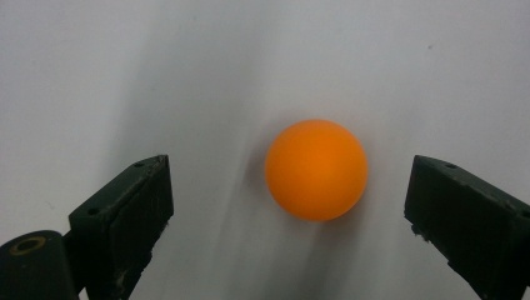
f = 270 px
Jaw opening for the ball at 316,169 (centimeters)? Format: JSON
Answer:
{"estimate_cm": 3.9}
